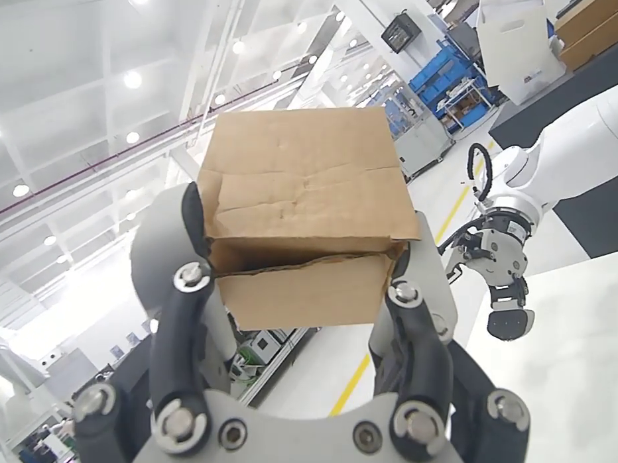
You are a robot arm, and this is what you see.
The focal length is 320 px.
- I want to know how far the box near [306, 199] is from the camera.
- 11.5 cm
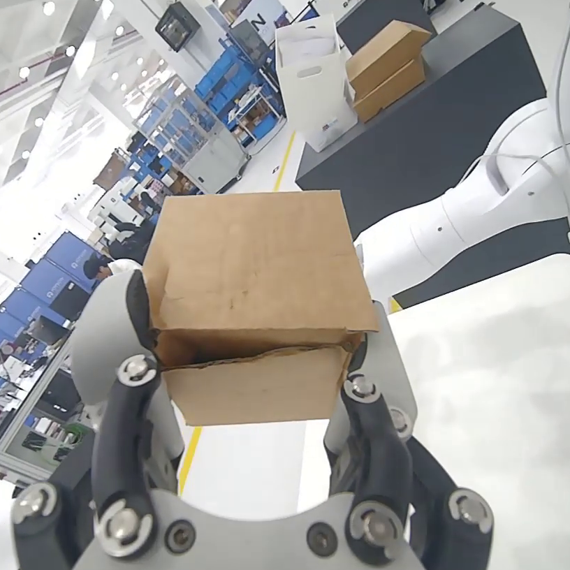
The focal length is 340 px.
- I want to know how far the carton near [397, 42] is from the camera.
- 92.2 cm
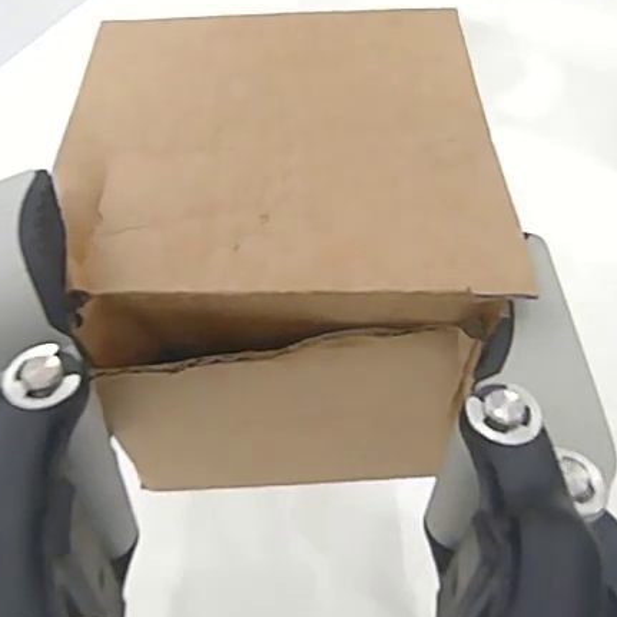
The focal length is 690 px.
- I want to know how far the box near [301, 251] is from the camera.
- 10.8 cm
